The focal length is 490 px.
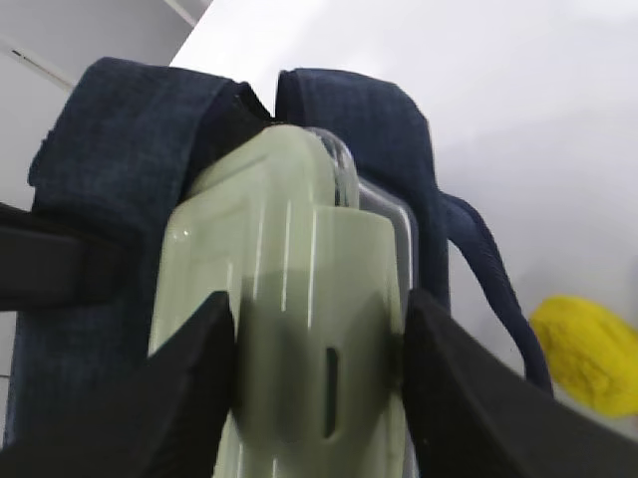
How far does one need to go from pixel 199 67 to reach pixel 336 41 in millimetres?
233

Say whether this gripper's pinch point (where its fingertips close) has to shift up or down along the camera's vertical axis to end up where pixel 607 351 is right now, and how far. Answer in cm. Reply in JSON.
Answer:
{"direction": "down", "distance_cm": 4.0}

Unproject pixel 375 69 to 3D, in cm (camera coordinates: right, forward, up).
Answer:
(5.2, 47.3, 14.6)

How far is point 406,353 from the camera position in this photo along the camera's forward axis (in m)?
0.110

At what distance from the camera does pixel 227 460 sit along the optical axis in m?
0.106

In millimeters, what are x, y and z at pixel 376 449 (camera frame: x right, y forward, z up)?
(11, 97, -45)

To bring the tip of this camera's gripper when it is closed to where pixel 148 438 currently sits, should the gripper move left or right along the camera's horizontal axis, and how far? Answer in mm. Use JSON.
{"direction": "left", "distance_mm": 21}

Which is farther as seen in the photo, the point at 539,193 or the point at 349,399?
the point at 539,193

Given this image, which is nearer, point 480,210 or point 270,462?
point 270,462

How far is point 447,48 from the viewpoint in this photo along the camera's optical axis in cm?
43.1

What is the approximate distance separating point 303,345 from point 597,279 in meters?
0.263

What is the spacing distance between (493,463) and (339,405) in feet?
0.122

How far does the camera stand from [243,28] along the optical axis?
0.638 m

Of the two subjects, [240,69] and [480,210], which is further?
[240,69]

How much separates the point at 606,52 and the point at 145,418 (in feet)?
1.269

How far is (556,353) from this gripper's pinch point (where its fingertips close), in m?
0.206

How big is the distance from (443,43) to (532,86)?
101 millimetres

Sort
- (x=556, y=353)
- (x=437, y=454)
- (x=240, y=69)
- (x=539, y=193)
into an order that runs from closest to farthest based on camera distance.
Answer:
(x=437, y=454) → (x=556, y=353) → (x=539, y=193) → (x=240, y=69)

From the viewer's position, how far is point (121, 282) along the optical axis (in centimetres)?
18.1

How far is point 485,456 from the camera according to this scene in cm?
6.5

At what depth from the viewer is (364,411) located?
0.318ft

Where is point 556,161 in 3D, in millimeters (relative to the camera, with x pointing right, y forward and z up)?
(162, 338, 40)

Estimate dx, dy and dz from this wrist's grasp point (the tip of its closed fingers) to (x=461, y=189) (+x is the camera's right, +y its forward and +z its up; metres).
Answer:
(0.107, 0.250, 0.049)

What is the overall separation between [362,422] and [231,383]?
0.032m

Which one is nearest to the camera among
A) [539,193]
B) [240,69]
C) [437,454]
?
[437,454]

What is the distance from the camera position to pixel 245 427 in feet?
0.336

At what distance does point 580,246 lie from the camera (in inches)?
12.15
